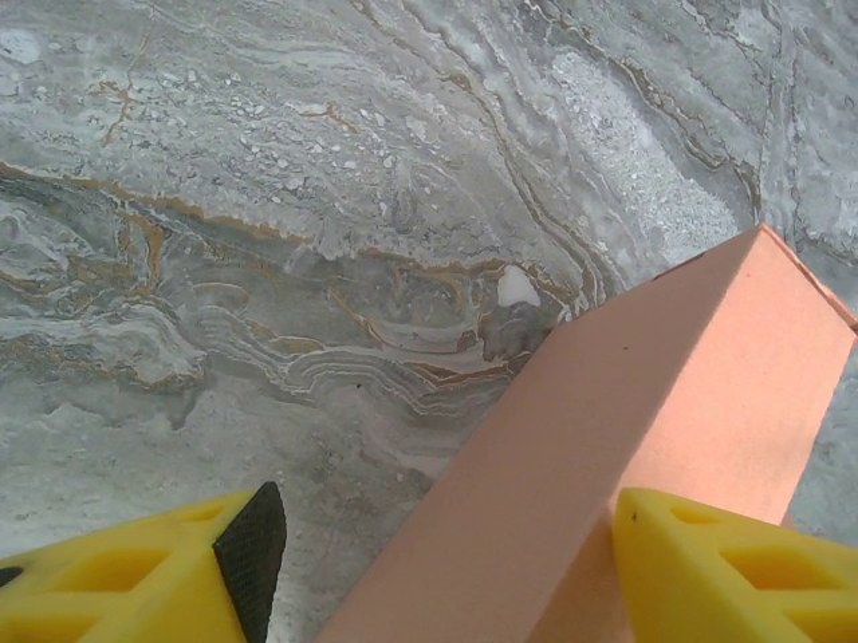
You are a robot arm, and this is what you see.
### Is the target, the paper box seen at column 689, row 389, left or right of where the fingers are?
Right.

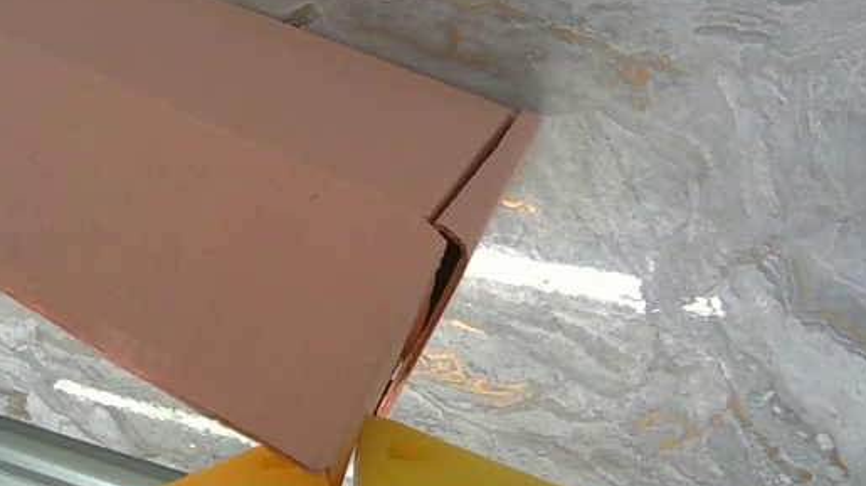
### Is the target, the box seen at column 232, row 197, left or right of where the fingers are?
Left.

